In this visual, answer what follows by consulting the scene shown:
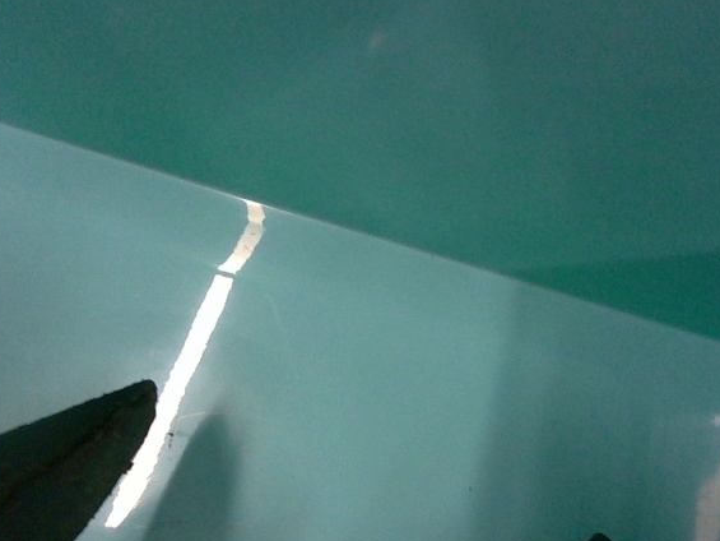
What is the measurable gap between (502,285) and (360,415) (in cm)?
4.4

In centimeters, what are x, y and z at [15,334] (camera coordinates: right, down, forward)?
(-7.5, 1.4, 11.3)

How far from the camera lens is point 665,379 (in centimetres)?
11.3

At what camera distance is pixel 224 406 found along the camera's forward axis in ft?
0.351

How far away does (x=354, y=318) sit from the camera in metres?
0.114

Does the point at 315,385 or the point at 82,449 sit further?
the point at 315,385

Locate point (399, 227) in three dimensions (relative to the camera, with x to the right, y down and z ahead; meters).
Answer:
(0.009, -0.009, 0.115)

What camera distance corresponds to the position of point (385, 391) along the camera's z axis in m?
0.108

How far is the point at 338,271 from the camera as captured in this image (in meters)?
0.116

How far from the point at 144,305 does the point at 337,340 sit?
0.043 meters

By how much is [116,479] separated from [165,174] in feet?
0.233

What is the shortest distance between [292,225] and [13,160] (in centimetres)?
6.9

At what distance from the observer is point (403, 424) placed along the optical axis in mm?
106

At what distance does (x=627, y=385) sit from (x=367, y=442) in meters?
0.060

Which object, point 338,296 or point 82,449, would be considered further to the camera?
point 338,296

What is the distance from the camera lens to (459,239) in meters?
0.113

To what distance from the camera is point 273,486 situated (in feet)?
0.335

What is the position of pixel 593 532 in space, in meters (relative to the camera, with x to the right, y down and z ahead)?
(0.047, 0.053, 0.099)

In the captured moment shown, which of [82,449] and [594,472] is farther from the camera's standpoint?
[594,472]

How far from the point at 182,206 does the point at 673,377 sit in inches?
4.70

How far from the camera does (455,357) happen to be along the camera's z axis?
4.45 inches
